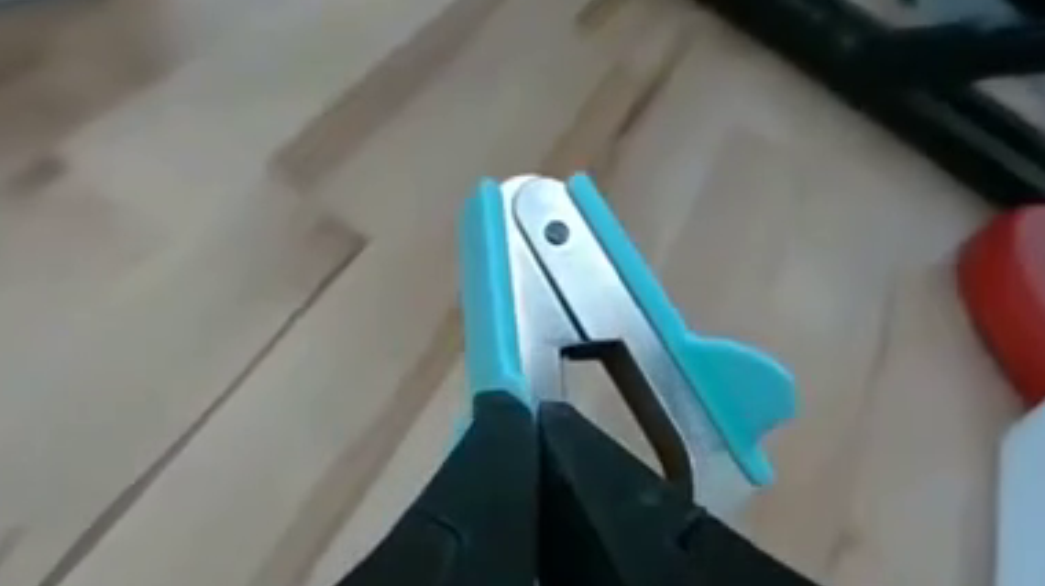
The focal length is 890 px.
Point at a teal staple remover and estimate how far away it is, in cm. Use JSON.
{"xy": [562, 290], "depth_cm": 13.0}
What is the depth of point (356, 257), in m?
0.277
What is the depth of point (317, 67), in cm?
32.5
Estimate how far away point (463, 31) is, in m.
0.374
